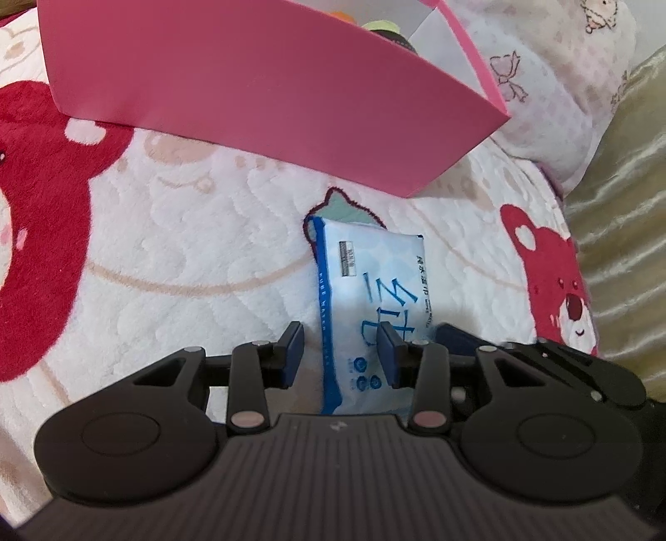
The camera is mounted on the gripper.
pixel x=317, y=76 vs pixel x=386, y=146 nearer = pixel x=317, y=76
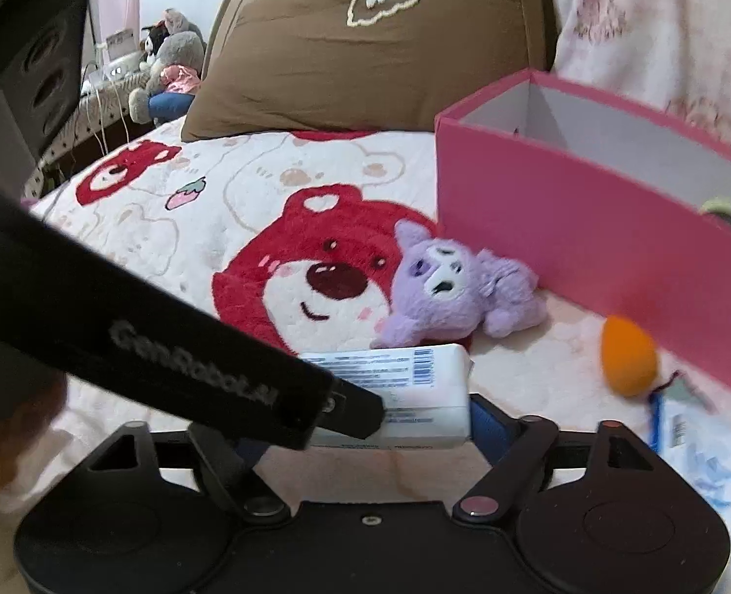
pixel x=498, y=269 vs pixel x=139, y=56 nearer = pixel x=498, y=269
